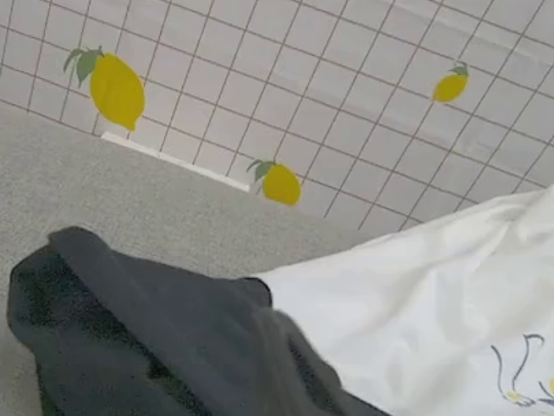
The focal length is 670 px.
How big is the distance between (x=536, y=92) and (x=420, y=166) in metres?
0.151

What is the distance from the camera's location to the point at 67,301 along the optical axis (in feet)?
0.684

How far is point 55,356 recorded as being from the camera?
0.200 metres

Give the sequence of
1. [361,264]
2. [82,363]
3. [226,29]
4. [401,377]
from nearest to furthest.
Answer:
[82,363] < [401,377] < [361,264] < [226,29]

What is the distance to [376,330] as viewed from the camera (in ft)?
1.040

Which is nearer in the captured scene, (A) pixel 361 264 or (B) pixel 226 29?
(A) pixel 361 264

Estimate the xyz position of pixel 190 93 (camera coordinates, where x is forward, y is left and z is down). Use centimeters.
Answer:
(93.0, 11.7, -15.5)

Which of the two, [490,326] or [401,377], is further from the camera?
[490,326]

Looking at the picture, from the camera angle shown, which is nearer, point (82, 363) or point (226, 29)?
point (82, 363)

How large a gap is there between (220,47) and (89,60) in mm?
177

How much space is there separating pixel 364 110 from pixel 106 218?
0.639 metres

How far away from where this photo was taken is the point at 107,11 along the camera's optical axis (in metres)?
0.882

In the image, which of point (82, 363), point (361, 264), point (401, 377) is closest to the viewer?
point (82, 363)

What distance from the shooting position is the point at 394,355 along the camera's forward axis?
0.310 metres

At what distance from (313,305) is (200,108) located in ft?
2.185

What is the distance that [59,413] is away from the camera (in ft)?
0.681

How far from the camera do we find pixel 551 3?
88.1cm

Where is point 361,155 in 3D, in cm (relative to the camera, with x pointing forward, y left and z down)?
(96.3, -10.5, -6.8)

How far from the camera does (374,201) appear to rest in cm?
99.3

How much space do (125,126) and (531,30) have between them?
19.70 inches

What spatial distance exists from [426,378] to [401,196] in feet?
2.261

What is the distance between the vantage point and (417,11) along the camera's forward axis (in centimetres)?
88.5

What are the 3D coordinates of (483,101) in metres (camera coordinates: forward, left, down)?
(0.931, -0.241, -0.126)
